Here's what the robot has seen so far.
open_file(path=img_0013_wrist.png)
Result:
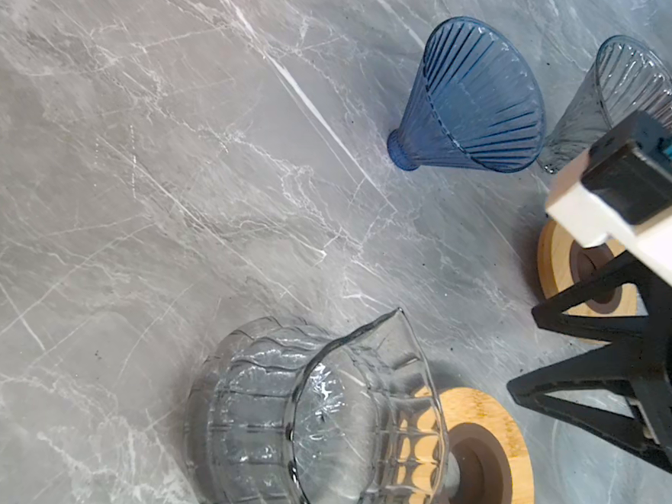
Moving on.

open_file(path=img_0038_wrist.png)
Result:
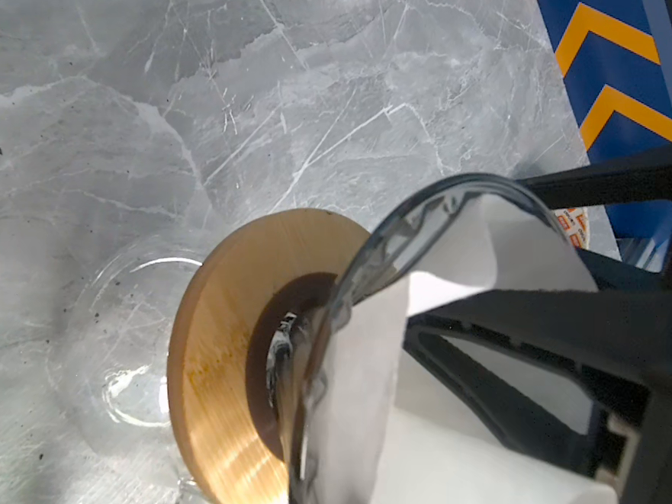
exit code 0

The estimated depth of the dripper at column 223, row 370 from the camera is 14.8 cm.
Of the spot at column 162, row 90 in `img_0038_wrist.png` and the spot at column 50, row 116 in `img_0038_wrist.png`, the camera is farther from the spot at column 162, row 90 in `img_0038_wrist.png`.
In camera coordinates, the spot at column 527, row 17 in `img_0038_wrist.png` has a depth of 47.5 cm.
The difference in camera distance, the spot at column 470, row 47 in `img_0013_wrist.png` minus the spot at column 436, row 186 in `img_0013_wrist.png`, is -5.3 cm.
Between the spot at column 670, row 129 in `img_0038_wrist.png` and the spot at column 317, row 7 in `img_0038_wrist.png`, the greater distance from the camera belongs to the spot at column 670, row 129 in `img_0038_wrist.png`.
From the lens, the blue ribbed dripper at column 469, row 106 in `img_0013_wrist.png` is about 36.7 cm away.
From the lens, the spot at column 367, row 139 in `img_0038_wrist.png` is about 35.3 cm away.
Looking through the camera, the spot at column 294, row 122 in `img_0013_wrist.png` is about 34.0 cm away.
